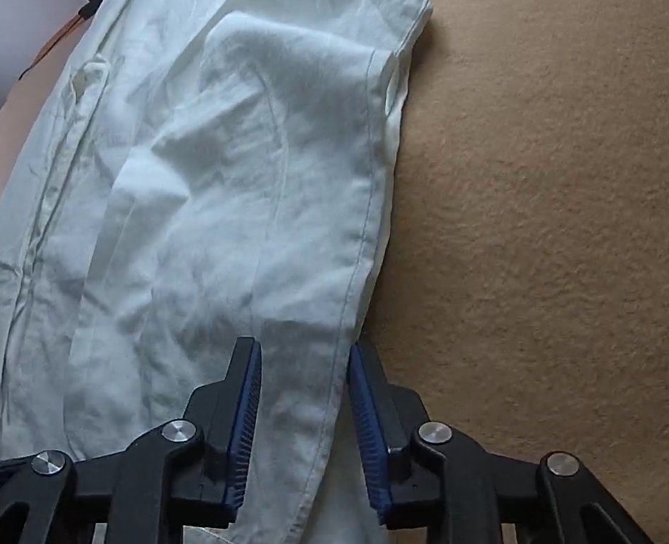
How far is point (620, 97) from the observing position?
13.5 centimetres

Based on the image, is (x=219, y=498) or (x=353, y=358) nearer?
(x=219, y=498)

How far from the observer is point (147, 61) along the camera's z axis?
0.276 m

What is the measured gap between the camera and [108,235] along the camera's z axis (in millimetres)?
184

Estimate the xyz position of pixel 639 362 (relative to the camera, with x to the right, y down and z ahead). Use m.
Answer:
(0.094, 0.030, 0.107)

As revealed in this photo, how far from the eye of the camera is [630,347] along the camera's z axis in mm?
110

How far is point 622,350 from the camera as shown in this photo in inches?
4.35

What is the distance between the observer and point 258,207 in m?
0.156

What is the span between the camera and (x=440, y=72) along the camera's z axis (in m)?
0.173

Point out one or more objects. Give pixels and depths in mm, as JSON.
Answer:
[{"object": "tan blanket", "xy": [608, 170], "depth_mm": 130}]

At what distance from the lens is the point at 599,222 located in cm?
12.6

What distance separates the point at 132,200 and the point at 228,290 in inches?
3.15

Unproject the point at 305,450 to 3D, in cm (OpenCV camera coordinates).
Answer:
(-0.8, 5.6, 12.6)

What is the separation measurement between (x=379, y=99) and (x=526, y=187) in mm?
61

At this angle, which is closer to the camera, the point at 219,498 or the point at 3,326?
the point at 219,498

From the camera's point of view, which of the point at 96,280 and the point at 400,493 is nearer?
the point at 400,493

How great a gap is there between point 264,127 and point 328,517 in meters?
0.147

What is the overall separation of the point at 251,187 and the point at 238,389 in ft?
0.299
